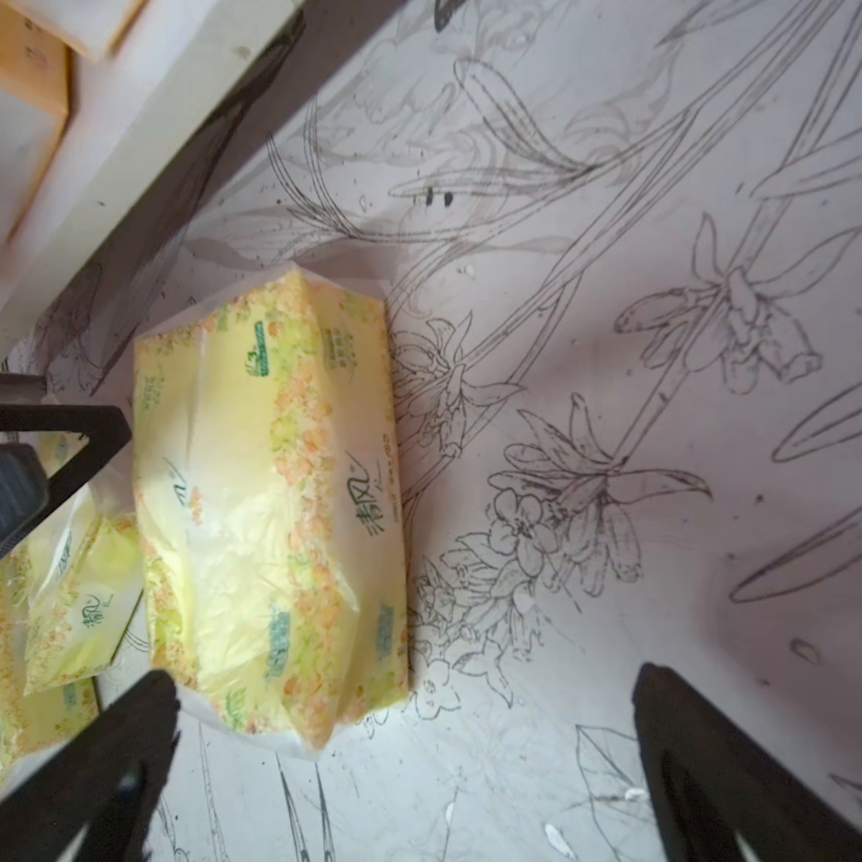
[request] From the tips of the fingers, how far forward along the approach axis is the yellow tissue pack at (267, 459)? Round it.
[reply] 5 centimetres
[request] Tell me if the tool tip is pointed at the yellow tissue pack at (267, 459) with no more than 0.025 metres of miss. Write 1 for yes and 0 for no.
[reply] 0
